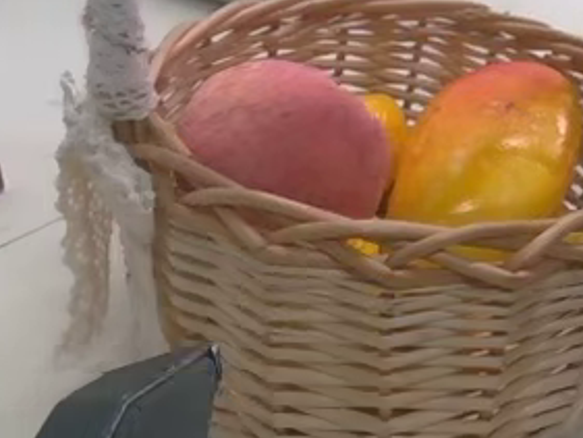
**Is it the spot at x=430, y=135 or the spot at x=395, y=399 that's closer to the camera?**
the spot at x=395, y=399

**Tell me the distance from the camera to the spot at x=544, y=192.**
about 25.8 cm

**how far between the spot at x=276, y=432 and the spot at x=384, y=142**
about 9.9 cm

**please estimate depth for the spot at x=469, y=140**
about 27.0 cm

